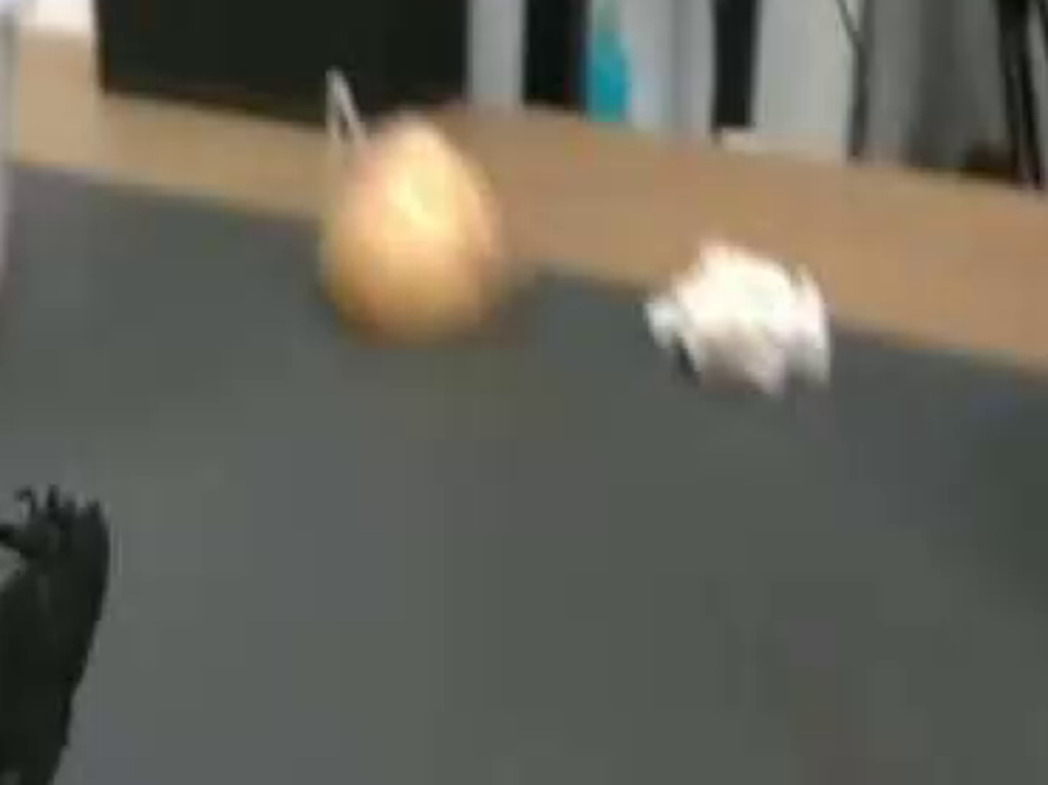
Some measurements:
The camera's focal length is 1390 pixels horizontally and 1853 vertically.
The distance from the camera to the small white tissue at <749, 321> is 527 millimetres.
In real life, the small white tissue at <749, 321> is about 69 millimetres long.
